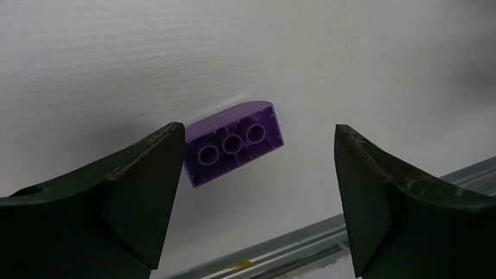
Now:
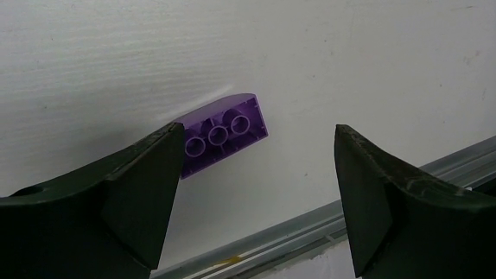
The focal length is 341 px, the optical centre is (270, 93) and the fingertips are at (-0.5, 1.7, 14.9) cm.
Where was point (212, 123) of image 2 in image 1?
[226, 131]
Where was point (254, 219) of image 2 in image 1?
[268, 226]
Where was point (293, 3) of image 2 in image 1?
[314, 8]
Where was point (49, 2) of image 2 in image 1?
[65, 5]
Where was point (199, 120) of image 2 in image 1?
[214, 128]
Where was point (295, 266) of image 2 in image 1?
[307, 274]
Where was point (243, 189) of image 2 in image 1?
[256, 197]
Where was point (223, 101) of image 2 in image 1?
[238, 108]
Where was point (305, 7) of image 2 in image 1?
[327, 11]
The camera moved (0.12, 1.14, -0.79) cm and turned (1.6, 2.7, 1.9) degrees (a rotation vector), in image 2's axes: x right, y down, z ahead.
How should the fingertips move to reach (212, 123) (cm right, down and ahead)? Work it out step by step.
In image 1: (226, 131)
Lens distortion: small
Without the rotation = (226, 131) rotated by (-1.6, -2.7, -1.9) degrees = (211, 143)
Shift in y = 143 - 123 = 20 px
Pixels from centre = 143 - 93 = 50 px
Depth = (focal length × move down - pixels from centre × move ahead) / shift = (341 × 1.14 - 50 × (-0.79)) / 20 = (388.74 - (-39.5)) / 20 = 428.24 / 20 = 21.4 cm
Right of the camera = (x - centre x) × depth / focal length = (212 - 270) × 21.4 / 341 = -3.6 cm
Down from the camera = (y - centre y) × depth / focal length = (123 - 93) × 21.4 / 341 = 1.9 cm
From the fingertips = (right, down, depth) - fingertips = (-3.6, 1.9, 21.4) - (-0.5, 1.7, 14.9) = (-3.1, 0.2, 6.5) cm
Is that point where the fingertips would close? no
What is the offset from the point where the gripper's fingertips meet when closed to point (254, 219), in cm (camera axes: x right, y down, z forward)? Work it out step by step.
In image 1: (268, 226)
Lens distortion: small
Without the rotation = (268, 226) rotated by (-1.6, -2.7, -1.9) degrees = (256, 238)
Shift in y = 238 - 219 = 19 px
Pixels from centre = 238 - 93 = 145 px
Depth = (focal length × move down - pixels from centre × move ahead) / shift = (341 × 1.14 - 145 × (-0.79)) / 19 = (388.74 - (-114.55)) / 19 = 503.29 / 19 = 26.5 cm
Right of the camera = (x - centre x) × depth / focal length = (254 - 270) × 26.5 / 341 = -1.2 cm
Down from the camera = (y - centre y) × depth / focal length = (219 - 93) × 26.5 / 341 = 9.8 cm
From the fingertips = (right, down, depth) - fingertips = (-1.2, 9.8, 26.5) - (-0.5, 1.7, 14.9) = (-0.7, 8.1, 11.6) cm
Is that point where the fingertips would close? no
